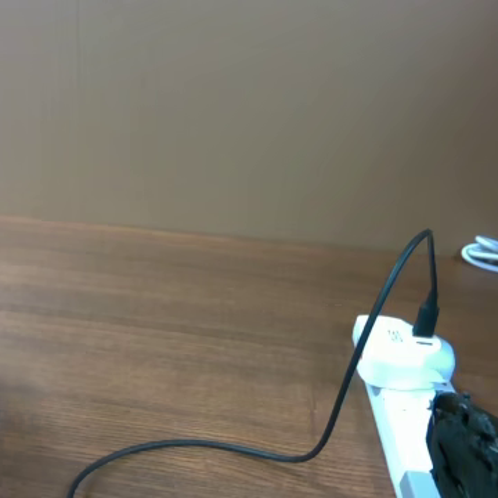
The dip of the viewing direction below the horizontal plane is 25°.
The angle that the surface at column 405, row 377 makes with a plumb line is 10°.
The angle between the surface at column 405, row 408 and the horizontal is 11°.
